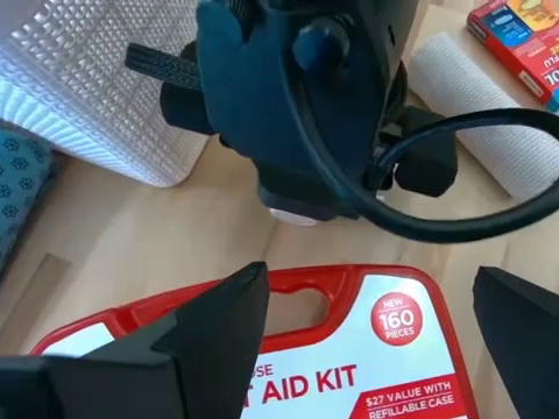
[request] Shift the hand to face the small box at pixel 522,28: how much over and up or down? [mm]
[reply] Right by 167 millimetres, up by 101 millimetres.
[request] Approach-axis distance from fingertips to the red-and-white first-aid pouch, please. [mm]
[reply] 80 millimetres.
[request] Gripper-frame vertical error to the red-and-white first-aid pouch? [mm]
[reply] Down by 104 millimetres.
